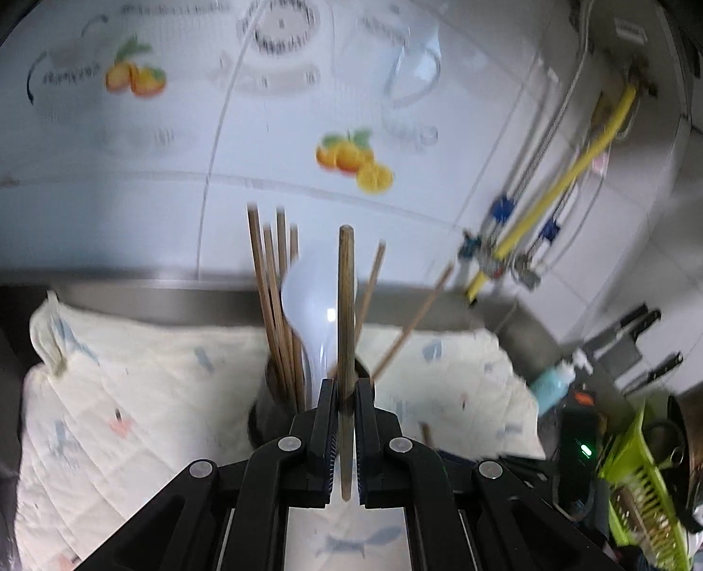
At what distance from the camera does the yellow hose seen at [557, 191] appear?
roughly 35.8 centimetres
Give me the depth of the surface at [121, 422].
roughly 21.6 centimetres
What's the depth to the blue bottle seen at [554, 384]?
roughly 45.1 centimetres
